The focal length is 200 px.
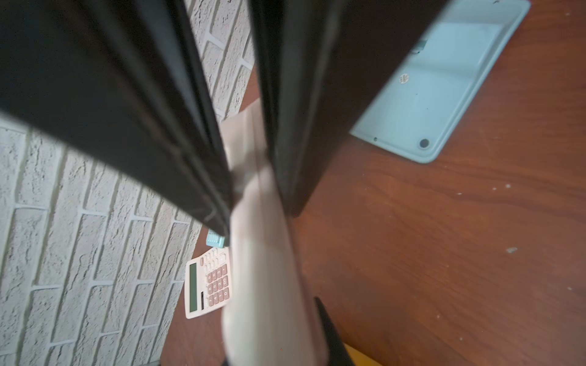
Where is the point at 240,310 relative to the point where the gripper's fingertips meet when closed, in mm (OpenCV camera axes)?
(-15, -15, -32)

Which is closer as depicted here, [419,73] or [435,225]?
[435,225]

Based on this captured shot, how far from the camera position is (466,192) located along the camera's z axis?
17.9cm

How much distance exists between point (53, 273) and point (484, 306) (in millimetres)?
820

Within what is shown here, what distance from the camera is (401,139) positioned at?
8.48 inches

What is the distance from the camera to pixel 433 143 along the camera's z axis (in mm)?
196

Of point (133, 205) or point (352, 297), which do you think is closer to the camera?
point (352, 297)

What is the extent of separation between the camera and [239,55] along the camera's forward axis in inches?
20.95

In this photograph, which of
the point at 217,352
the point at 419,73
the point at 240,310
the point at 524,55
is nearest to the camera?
the point at 240,310

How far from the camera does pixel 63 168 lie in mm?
435

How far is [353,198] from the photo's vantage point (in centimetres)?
25.6

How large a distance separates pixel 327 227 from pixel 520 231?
0.570 ft

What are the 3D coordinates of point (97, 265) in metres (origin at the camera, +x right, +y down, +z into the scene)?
(-0.512, 0.192, 0.550)

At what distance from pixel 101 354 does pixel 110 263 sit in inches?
8.95

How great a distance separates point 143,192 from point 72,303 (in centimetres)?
33.3

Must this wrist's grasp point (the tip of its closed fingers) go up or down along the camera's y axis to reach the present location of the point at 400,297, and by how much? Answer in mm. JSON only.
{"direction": "down", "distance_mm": 49}

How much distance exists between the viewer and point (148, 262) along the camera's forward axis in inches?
24.42

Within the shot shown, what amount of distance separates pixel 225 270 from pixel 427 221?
14.06 inches

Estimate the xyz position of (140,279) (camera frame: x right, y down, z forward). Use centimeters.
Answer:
(-45.1, 25.9, 62.5)

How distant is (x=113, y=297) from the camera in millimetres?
593

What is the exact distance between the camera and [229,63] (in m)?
0.53

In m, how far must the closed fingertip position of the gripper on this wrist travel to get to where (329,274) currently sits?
0.18

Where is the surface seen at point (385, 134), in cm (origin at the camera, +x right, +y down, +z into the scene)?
(10.8, -5.7, 22.8)

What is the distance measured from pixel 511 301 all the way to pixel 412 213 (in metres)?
0.09

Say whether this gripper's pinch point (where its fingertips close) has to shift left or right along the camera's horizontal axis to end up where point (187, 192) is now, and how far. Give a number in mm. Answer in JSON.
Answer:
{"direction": "left", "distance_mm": 31}

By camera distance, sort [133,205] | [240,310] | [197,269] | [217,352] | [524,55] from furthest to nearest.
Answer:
[133,205], [197,269], [217,352], [524,55], [240,310]

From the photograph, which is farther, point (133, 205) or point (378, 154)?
point (133, 205)
